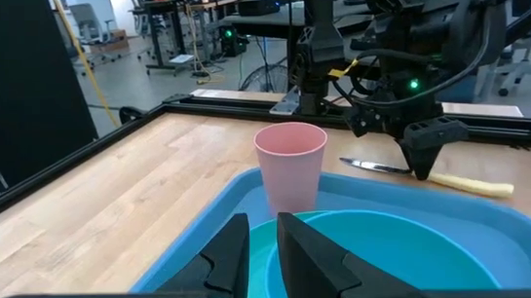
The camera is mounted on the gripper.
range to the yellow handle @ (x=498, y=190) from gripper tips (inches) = 16.9
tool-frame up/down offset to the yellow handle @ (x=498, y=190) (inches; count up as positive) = -4.1
